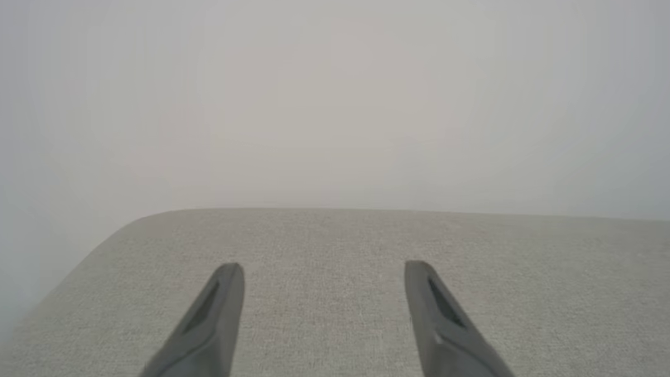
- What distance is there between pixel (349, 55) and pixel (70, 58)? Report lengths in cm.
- 43.7 cm
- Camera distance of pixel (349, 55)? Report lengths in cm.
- 64.5 cm
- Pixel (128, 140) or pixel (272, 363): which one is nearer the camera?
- Pixel (272, 363)
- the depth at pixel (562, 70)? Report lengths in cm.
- 65.2 cm
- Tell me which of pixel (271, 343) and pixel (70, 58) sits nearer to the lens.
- Pixel (271, 343)
